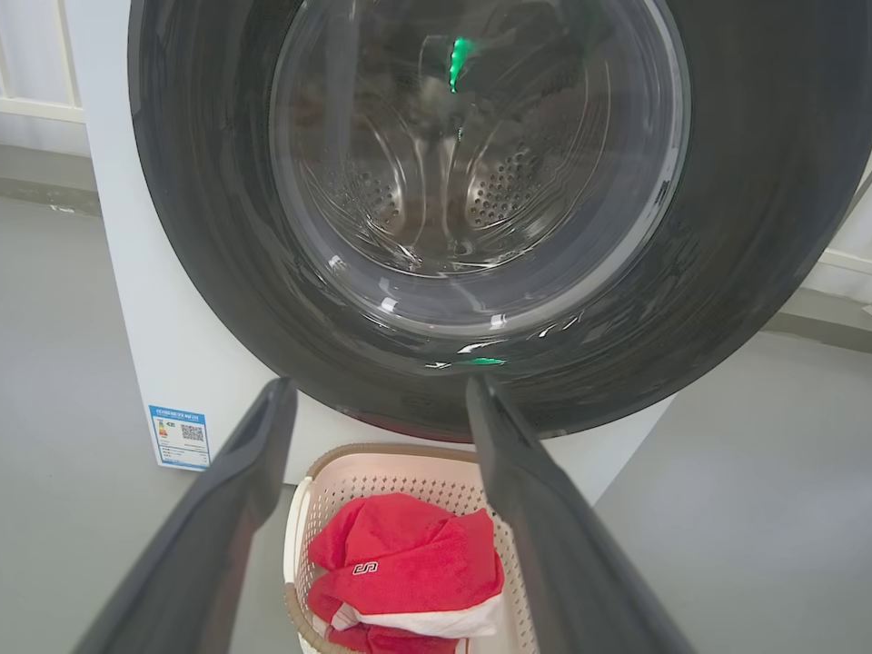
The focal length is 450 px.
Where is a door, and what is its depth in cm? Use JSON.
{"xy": [208, 228], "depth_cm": 35.5}
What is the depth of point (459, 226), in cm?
41.5
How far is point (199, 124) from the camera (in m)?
0.322
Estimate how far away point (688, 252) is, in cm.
33.0
